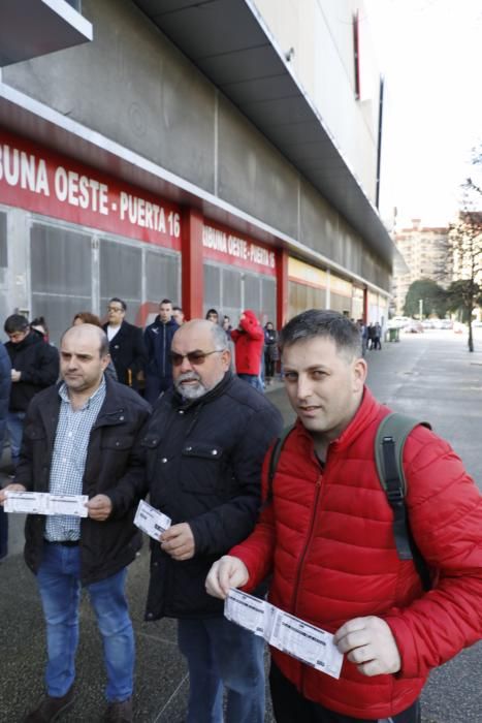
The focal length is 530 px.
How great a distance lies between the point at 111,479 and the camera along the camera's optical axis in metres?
2.38

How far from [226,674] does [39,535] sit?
99 centimetres

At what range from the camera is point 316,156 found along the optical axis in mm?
15812

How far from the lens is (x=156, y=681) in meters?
2.72

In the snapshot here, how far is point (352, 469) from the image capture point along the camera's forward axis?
150cm

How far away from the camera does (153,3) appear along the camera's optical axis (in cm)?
833

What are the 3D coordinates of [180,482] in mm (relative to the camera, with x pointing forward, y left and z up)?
(2055, 235, -469)

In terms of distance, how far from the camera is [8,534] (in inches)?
178

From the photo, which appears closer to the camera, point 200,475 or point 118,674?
point 200,475

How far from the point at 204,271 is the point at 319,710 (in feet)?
37.9

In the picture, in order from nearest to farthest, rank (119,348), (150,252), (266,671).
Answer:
(266,671), (119,348), (150,252)

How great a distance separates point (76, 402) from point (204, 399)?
69cm

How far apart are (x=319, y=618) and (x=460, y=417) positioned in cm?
977

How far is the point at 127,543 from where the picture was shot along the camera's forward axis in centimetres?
245

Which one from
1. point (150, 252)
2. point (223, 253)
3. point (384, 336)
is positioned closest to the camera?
point (150, 252)

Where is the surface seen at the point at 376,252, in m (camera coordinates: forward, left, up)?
(36.47, -9.28, 7.47)

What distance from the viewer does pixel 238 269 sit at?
14.7 metres

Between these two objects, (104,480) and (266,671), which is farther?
(266,671)

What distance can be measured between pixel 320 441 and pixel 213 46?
994 cm

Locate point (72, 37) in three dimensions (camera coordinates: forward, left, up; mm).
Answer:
(5016, 1587, 3053)

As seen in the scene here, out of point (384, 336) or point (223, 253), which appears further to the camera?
point (384, 336)

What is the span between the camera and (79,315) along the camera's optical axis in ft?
18.2

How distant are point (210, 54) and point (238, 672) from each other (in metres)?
10.4
